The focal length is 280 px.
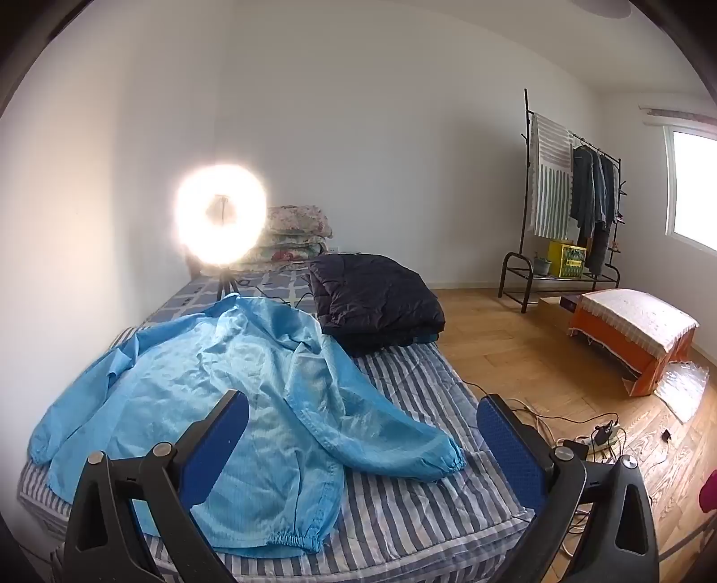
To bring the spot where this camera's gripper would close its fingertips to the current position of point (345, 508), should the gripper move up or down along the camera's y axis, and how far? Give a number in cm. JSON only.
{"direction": "down", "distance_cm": 24.0}

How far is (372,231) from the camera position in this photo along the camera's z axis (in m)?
2.044

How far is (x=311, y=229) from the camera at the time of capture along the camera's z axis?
54.70 inches

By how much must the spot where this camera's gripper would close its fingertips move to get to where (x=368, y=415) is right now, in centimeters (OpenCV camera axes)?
(1.2, 14.9, 31.3)

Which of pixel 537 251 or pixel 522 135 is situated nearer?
pixel 522 135

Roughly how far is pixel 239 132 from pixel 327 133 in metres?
0.662

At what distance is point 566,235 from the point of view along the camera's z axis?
192.8 cm

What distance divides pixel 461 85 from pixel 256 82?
160.9cm

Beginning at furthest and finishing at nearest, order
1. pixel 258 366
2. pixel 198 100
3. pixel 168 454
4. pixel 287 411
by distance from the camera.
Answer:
pixel 198 100, pixel 258 366, pixel 287 411, pixel 168 454

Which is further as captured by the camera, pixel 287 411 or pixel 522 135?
pixel 522 135

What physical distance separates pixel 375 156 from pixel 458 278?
1.240 m

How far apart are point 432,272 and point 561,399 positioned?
1.528 metres

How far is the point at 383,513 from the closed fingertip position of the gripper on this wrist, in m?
0.304

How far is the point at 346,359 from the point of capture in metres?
0.533

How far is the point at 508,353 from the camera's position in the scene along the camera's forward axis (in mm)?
1287

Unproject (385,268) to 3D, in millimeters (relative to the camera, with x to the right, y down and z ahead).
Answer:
(68, -102, 749)

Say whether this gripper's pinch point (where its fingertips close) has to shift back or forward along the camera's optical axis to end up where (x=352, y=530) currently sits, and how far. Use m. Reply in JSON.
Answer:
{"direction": "forward", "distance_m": 0.143}

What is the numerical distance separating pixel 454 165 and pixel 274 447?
7.279 ft

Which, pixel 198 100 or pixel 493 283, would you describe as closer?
pixel 198 100

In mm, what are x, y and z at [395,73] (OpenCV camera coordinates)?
(272, -1771, 1527)

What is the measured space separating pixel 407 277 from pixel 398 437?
433 millimetres

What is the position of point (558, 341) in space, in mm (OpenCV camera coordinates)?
(1231, 221, 1381)

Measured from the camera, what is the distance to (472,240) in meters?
2.192

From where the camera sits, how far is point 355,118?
1.669m

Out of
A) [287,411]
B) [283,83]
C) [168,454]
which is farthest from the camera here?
[283,83]

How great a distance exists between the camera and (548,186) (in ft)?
5.667

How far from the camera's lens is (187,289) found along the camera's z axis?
3.425 ft
